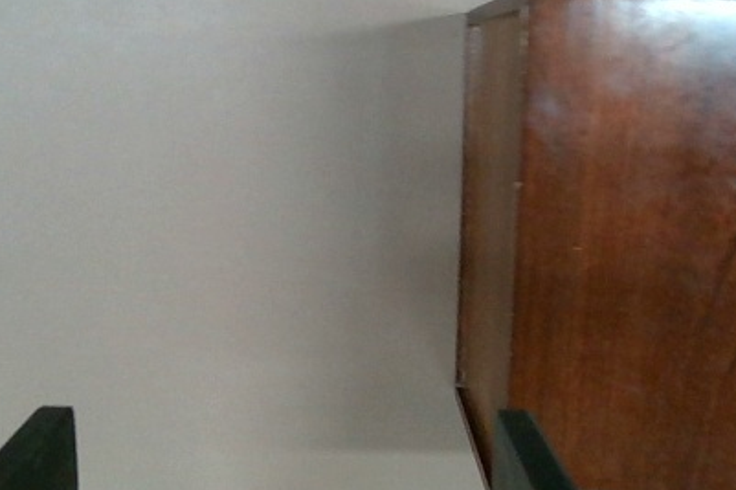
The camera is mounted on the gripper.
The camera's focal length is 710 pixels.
### How far does the arm still need to advance before the fingertips are even with the wooden box at 687,180?
[a] 16 centimetres
[b] 25 centimetres
[c] 6 centimetres
[d] 10 centimetres
b

### the move, not forward, that aims the claw at the wooden box at 687,180?
[a] left 22 centimetres and down 4 centimetres
[b] right 22 centimetres and down 4 centimetres
[c] left 22 centimetres and up 4 centimetres
[d] right 22 centimetres and up 4 centimetres
d

